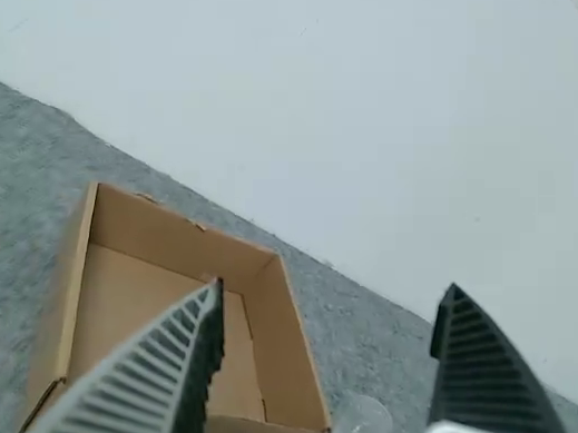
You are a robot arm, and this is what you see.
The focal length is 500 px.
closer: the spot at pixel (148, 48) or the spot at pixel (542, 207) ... the spot at pixel (148, 48)
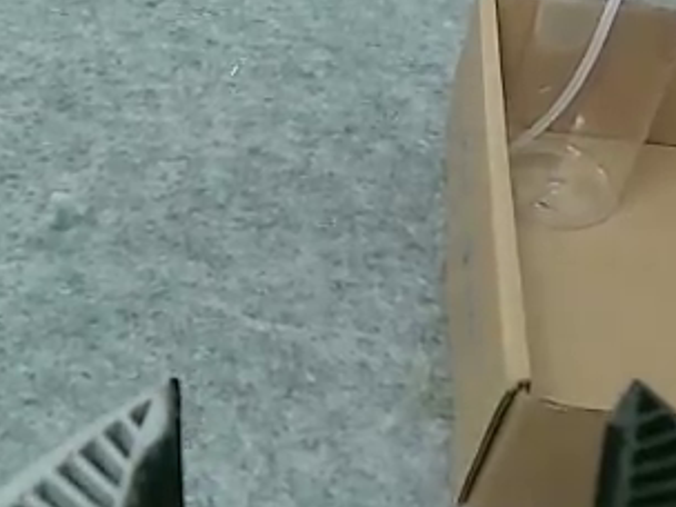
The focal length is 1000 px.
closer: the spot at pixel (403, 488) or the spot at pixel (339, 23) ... the spot at pixel (403, 488)
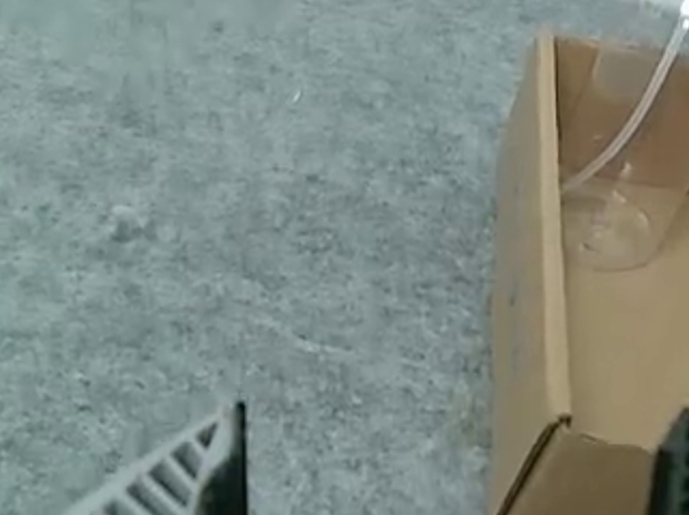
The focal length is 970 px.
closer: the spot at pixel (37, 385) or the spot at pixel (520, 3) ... the spot at pixel (37, 385)
